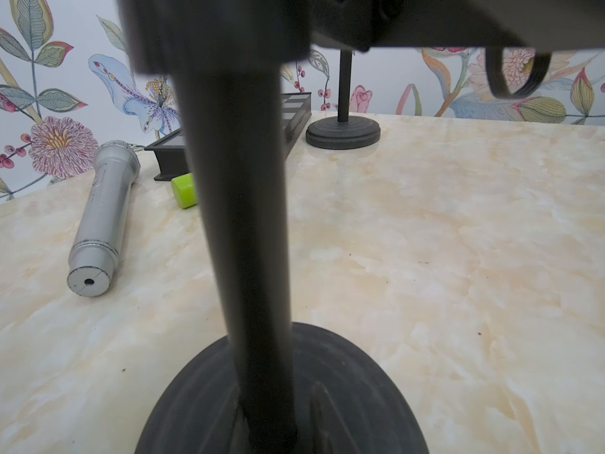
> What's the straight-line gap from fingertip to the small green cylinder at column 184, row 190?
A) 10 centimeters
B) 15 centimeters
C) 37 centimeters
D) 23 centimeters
D
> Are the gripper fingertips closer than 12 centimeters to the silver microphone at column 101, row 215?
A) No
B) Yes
A
